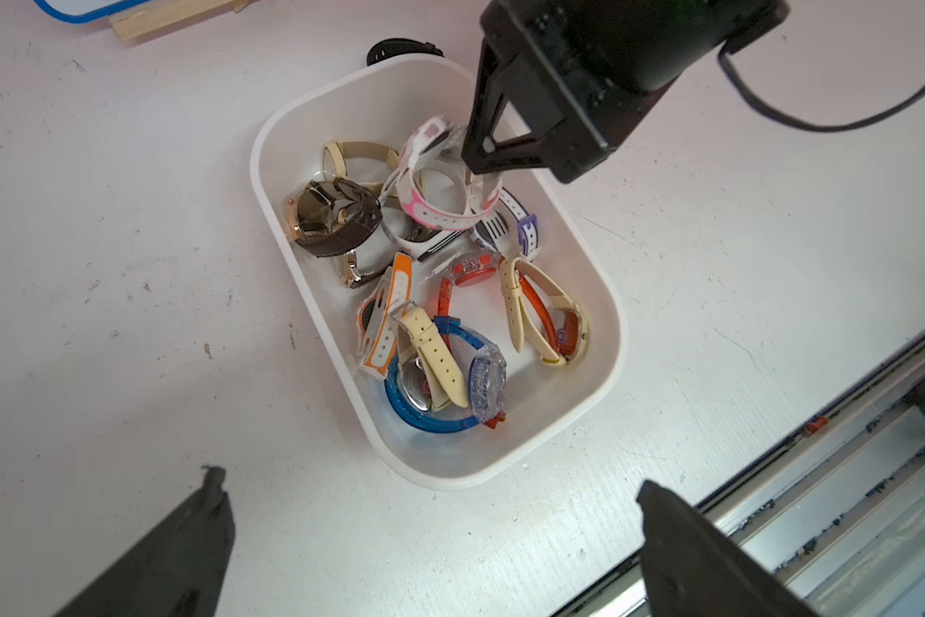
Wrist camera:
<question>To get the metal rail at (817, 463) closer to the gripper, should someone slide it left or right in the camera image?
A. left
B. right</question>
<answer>A</answer>
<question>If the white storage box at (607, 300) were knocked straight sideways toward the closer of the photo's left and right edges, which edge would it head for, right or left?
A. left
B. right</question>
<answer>B</answer>
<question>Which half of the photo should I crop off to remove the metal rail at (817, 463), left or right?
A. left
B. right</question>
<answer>B</answer>
